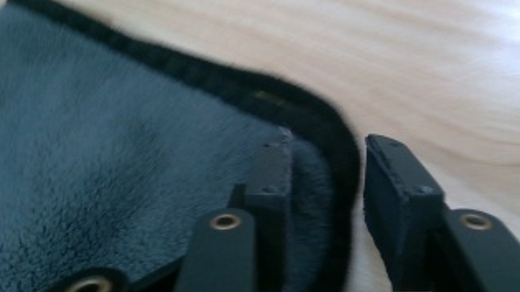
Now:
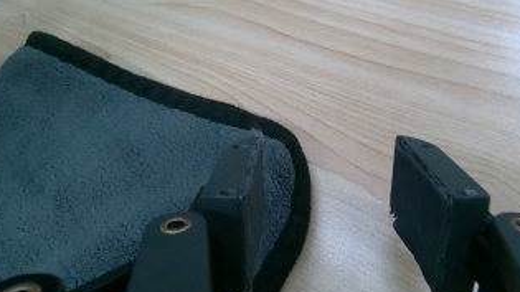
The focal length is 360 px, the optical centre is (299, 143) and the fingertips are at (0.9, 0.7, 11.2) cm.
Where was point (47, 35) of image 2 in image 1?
out of view
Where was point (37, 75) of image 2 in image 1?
[23, 41]
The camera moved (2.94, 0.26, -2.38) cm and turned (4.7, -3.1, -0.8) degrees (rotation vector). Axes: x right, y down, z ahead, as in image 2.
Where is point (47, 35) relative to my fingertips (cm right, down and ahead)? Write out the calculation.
Same point in image 1: out of view, so can't triangulate
Depth ≈ 21.6 cm
Right of the camera ≈ -15.3 cm
Down from the camera ≈ -6.5 cm
Offset = (right, down, depth) - fingertips = (-15.3, -6.5, 21.6) - (0.9, 0.7, 11.2) = (-16.2, -7.2, 10.4) cm
Between the fingers? no
